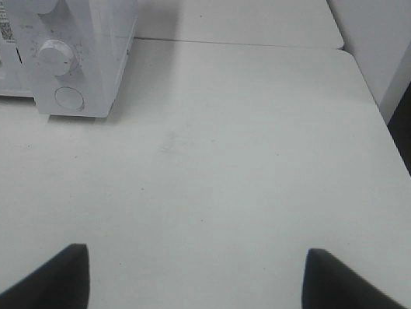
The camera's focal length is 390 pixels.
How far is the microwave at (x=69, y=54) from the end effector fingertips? Roughly 0.396m
